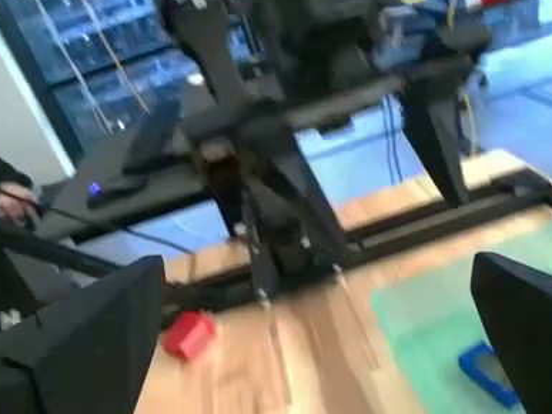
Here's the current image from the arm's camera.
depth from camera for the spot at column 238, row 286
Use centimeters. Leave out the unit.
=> 65.9
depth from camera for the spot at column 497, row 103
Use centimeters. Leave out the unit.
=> 297.9
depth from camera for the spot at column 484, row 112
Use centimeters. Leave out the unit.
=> 293.4
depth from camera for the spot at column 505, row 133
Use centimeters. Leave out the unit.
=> 262.5
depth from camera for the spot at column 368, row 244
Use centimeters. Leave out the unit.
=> 66.3
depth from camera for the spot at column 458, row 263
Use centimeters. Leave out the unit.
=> 58.7
